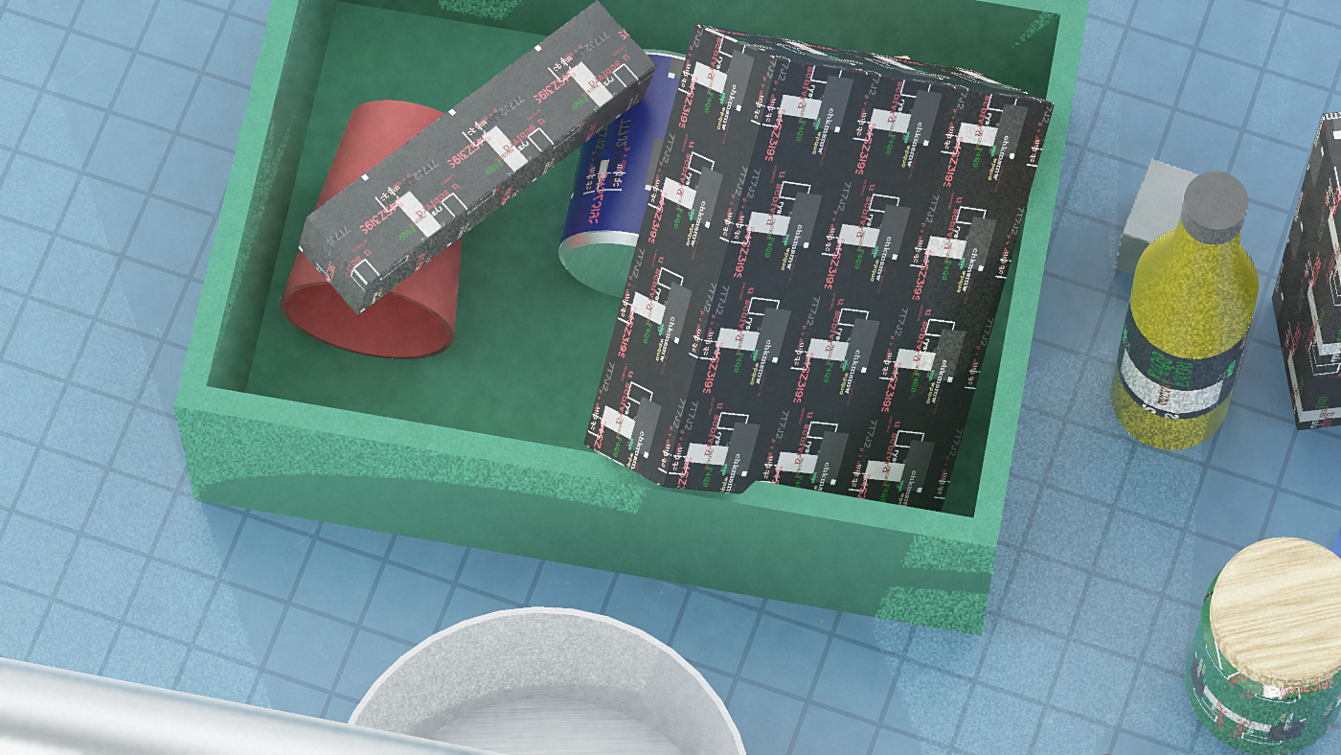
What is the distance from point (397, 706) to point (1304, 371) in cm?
48.3

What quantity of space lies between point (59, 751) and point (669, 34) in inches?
32.17

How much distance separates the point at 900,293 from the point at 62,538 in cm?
44.3

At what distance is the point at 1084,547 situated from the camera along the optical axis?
2.544m

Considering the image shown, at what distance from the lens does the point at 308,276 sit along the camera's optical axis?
251.3 centimetres

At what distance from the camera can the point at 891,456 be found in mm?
2477

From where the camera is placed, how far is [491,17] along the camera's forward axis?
8.680ft

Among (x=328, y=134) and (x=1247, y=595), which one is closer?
(x=1247, y=595)

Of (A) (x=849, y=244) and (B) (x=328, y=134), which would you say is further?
(B) (x=328, y=134)

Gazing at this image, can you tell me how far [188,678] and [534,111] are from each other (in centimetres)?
32.8

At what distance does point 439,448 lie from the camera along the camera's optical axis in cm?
243.4

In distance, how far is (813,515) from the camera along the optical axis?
2.421m

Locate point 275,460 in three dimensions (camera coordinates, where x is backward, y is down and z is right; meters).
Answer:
(-2.483, 0.040, -0.193)

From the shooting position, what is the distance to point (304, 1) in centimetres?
254.8

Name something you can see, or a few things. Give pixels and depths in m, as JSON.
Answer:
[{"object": "jar", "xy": [1269, 648], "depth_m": 2.408}, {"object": "box", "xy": [816, 270], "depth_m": 2.411}]

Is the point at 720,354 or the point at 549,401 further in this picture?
the point at 549,401

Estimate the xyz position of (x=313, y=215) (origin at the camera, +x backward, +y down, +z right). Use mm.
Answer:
(-2459, -79, -173)

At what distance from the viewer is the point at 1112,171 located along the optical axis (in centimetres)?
262.7
